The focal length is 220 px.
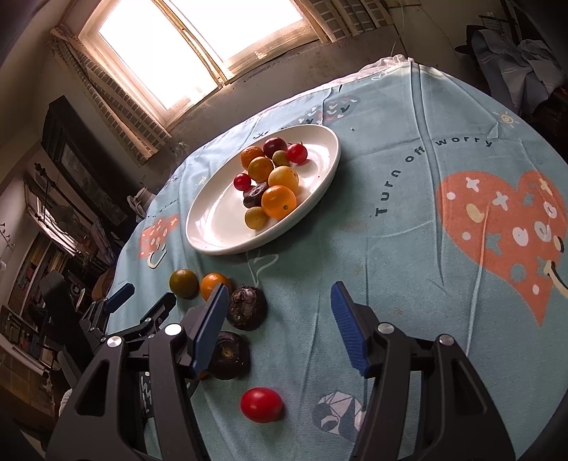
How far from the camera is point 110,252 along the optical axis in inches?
62.38

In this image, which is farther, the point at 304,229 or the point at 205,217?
the point at 205,217

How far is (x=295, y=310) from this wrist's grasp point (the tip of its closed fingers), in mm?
53

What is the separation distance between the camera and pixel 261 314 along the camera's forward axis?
0.607 ft

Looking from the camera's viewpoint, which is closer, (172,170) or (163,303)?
(163,303)

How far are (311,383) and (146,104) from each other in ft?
5.20

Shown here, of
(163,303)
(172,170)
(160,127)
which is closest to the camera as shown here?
(163,303)

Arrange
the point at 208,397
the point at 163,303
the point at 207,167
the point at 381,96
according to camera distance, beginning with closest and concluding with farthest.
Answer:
the point at 208,397 → the point at 163,303 → the point at 381,96 → the point at 207,167

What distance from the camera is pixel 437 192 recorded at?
0.15 m

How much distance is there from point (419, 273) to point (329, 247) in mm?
86

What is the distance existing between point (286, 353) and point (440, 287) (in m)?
0.12

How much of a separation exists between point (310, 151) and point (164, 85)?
1.28 metres

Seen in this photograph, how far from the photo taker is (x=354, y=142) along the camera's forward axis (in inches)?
10.26

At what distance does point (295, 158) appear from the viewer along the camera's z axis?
29.8 centimetres

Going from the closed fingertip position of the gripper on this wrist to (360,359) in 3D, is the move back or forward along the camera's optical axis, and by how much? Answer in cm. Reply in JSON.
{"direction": "back", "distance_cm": 6.2}

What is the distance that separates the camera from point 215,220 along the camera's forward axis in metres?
0.33

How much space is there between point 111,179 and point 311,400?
1.81 m

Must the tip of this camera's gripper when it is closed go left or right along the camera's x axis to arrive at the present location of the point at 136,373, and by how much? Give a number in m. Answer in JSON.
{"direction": "left", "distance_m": 0.060}

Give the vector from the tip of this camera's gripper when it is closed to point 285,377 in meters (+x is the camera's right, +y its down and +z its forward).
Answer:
(0.002, 0.075, 0.010)

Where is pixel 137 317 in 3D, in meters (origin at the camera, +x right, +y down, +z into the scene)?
(-0.255, 0.152, 0.304)

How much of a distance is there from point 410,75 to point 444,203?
12.77 inches

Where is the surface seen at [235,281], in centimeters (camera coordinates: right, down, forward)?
(-5.0, 5.6, 23.6)

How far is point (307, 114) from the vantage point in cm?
36.8

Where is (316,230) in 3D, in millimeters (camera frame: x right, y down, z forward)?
(35, -1, 216)

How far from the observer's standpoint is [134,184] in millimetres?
1472

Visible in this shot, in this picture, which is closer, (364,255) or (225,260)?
(364,255)

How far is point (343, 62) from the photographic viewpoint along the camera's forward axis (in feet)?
2.56
